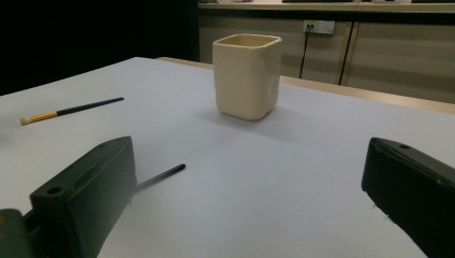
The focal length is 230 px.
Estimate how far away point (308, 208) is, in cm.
21.3
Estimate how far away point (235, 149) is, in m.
0.29
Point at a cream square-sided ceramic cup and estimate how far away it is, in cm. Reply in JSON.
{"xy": [247, 53], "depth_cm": 29.5}
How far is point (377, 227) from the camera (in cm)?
19.4
